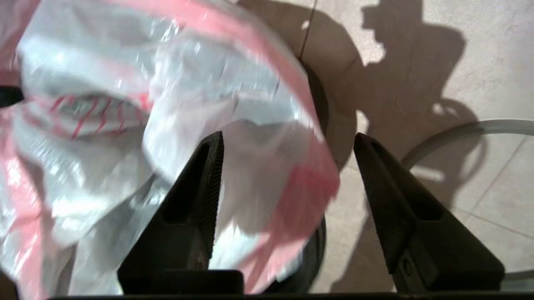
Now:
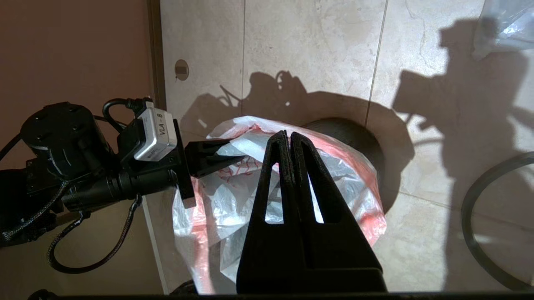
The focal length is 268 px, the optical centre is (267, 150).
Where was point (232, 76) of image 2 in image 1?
out of view
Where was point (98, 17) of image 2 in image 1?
out of view
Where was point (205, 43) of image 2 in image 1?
out of view
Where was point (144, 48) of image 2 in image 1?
out of view
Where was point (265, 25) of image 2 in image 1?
out of view
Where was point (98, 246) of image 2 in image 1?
out of view
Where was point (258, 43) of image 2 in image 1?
out of view
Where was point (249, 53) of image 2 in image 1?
out of view
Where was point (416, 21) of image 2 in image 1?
out of view
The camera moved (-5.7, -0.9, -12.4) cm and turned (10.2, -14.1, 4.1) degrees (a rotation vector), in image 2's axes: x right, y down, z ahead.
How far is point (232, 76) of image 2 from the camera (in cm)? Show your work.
In image 1: out of view, so can't triangulate
Depth by eye ≈ 67.7 cm
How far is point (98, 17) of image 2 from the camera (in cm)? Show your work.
In image 1: out of view, so can't triangulate
Depth by eye ≈ 63.9 cm
